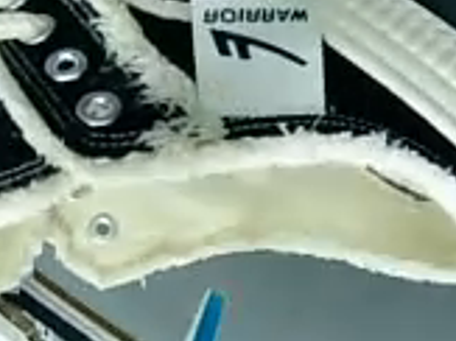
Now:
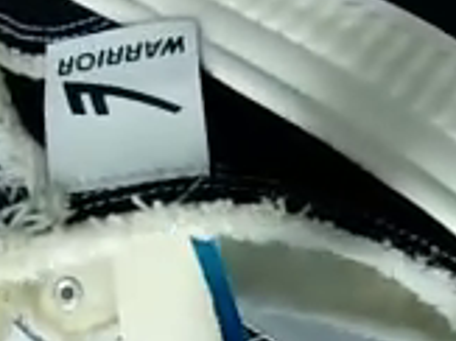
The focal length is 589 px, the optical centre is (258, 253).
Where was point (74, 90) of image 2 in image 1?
[220, 36]
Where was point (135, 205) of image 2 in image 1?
[280, 130]
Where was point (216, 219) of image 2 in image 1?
[339, 146]
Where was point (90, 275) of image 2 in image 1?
[131, 214]
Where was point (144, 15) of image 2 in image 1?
out of view
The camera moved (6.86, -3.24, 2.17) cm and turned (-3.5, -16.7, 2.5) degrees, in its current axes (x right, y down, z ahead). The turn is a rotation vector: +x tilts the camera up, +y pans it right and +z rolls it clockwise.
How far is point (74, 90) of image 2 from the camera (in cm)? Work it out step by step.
Same point in image 1: (220, 36)
Lens distortion: too large to triangulate
Estimated depth ~ 11.9 cm
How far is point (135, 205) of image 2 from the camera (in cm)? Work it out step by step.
Same point in image 1: (280, 130)
Lens distortion: small
Without the rotation = (280, 130) rotated by (3.5, 16.7, -2.5) degrees = (454, 79)
Disparity in x = 454 - 135 = 319 px
Pixels from centre = 454 - 258 = 196 px
Depth = (focal length * move right - pixels from centre * move ahead) / disparity = (589 * 6.86 - 196 * 2.17) / 319 = (4040.54 - 425.32) / 319 = 3615.22 / 319 = 11.3 cm
